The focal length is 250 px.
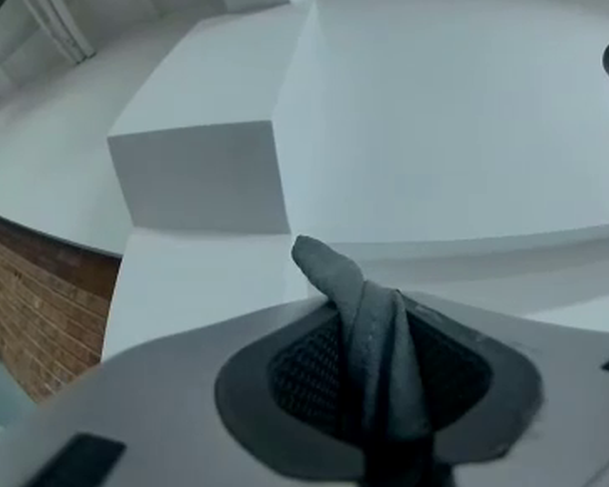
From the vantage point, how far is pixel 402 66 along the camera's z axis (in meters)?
0.56

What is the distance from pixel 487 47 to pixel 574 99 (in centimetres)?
33.8

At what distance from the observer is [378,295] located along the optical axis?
108 mm

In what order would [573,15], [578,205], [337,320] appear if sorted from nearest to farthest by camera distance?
[337,320] < [578,205] < [573,15]

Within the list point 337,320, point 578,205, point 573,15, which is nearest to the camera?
point 337,320

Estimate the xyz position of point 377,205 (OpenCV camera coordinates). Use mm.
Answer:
(135, -69, 456)

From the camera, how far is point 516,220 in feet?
1.22

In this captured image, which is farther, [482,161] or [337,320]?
[482,161]

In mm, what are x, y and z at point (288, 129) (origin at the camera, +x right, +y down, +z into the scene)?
(-34, -196, 416)

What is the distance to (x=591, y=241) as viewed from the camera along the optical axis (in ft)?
1.30

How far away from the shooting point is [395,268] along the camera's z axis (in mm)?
565

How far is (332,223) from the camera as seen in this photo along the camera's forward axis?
470 mm

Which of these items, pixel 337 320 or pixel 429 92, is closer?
pixel 337 320

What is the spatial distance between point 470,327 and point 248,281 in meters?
0.41

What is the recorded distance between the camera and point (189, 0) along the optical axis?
46.33 inches

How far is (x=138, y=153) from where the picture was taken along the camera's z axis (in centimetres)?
45.4

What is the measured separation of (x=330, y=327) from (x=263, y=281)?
1.161 feet

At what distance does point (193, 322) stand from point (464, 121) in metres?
0.70

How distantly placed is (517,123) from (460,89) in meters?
0.18

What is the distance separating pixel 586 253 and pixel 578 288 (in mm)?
103

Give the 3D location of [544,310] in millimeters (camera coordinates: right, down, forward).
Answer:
(528, 196, 436)

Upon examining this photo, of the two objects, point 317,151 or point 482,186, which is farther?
point 317,151

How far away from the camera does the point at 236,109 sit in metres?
0.39
